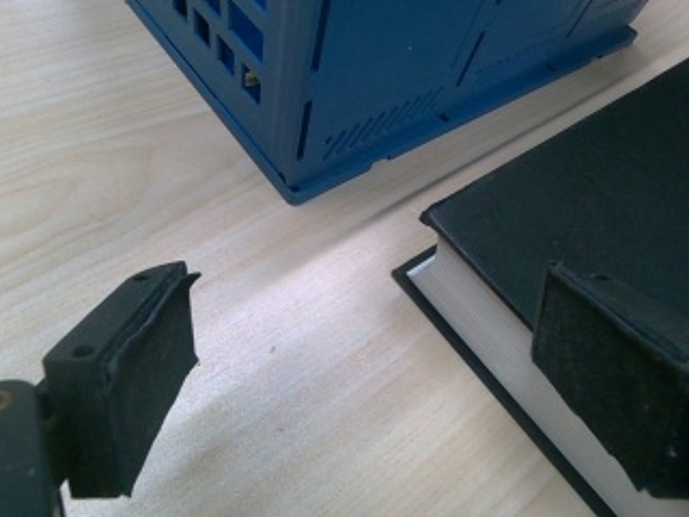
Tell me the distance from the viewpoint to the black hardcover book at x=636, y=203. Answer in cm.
16.0 cm
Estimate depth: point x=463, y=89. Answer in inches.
8.1 in
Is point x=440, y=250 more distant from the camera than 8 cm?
Yep
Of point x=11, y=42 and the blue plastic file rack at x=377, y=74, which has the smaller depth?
The blue plastic file rack at x=377, y=74
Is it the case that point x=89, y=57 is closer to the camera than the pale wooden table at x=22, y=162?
Nope
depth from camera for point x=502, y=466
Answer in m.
0.144 m
